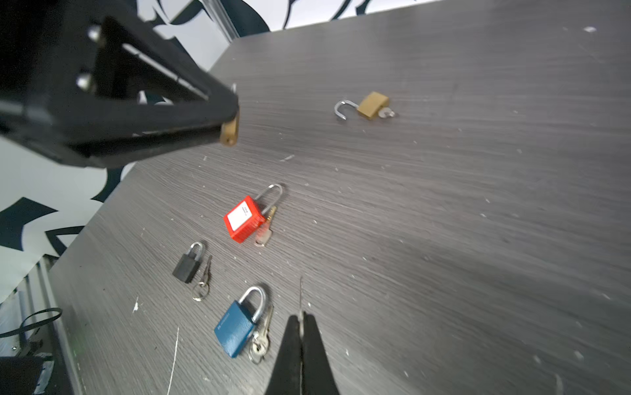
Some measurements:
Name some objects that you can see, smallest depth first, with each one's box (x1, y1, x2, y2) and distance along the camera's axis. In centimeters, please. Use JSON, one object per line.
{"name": "brass padlock", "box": [220, 109, 240, 146], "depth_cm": 13.5}
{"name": "silver key", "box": [249, 305, 274, 364], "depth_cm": 21.8}
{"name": "blue padlock", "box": [214, 286, 267, 358], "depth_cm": 22.3}
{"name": "red padlock", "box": [224, 184, 283, 243], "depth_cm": 28.0}
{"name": "silver key", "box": [255, 206, 277, 247], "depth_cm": 28.0}
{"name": "silver key", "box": [378, 107, 396, 118], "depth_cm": 29.0}
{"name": "black padlock", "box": [173, 242, 204, 283], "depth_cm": 29.4}
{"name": "brass padlock", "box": [334, 92, 395, 120], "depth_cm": 29.7}

